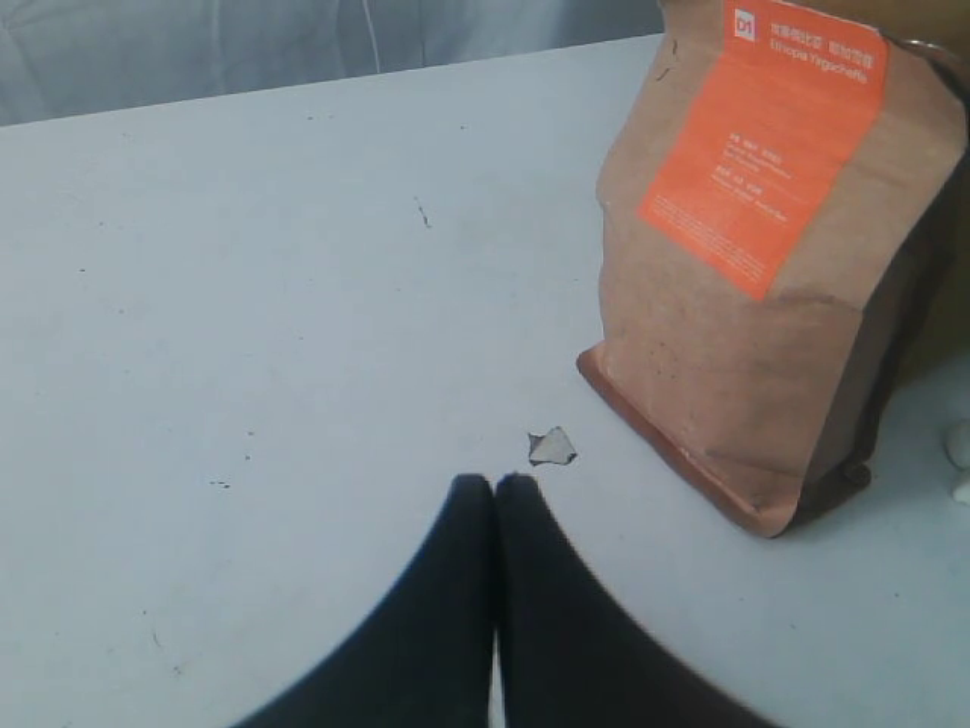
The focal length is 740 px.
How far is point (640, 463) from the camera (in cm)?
31.2
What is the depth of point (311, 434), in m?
0.335
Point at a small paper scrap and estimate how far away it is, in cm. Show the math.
Location: (553, 446)
Endpoints: (529, 447), (571, 445)
Apparent size = √((571 - 529)² + (447 - 445)²) = 42 px
Actual size ≈ 1.8 cm
Depth = focal length × actual size / apparent size = 740 × 1.8 / 42 = 31.7 cm
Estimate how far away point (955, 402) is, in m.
0.331
